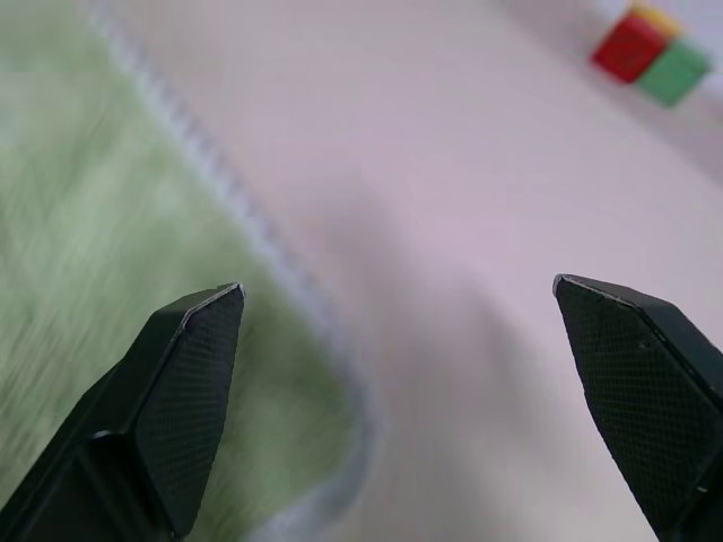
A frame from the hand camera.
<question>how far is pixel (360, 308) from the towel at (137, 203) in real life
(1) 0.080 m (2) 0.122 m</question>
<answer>1</answer>
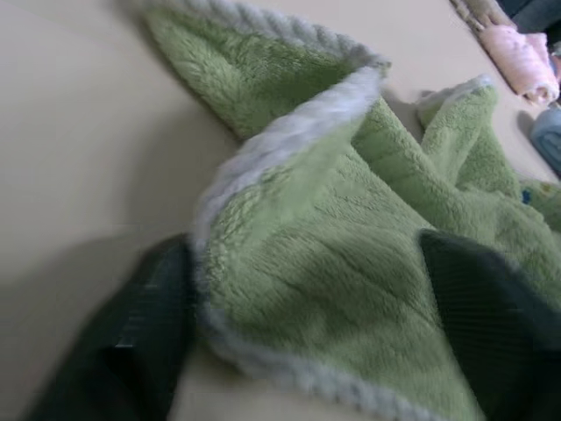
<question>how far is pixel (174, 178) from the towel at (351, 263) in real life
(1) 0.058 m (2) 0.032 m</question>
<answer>1</answer>
